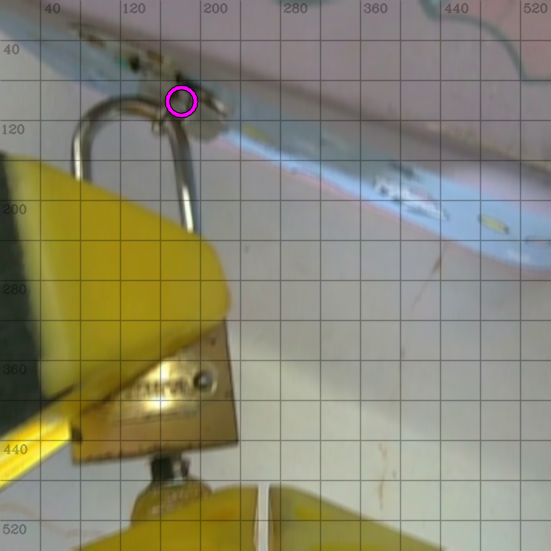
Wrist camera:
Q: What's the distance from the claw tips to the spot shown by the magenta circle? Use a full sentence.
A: From the end effector fingertips to the spot shown by the magenta circle it is 8.0 cm.
